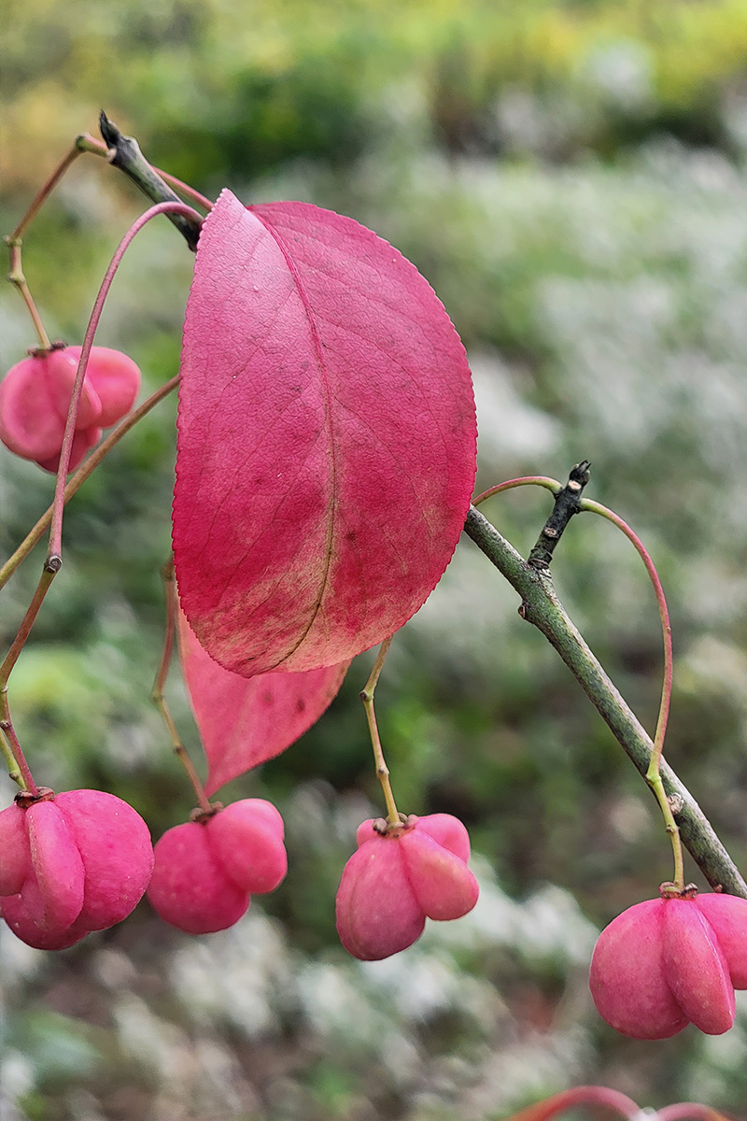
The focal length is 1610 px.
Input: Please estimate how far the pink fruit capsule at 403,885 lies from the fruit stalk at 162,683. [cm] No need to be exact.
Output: about 4 centimeters
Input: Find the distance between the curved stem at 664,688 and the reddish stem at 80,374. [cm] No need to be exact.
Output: about 6 centimeters
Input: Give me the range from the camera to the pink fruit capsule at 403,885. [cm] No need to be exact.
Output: about 15 centimeters
